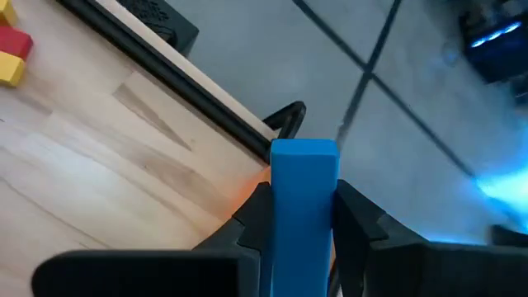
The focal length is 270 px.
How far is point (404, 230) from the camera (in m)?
0.068
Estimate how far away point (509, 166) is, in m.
2.681
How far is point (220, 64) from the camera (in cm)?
131.7
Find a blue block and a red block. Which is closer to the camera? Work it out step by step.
Blue block: pixel (305, 157), depth ≈ 9.5 cm
Red block: pixel (15, 40), depth ≈ 24.3 cm
Depths: 9.5 < 24.3
Closer: blue block
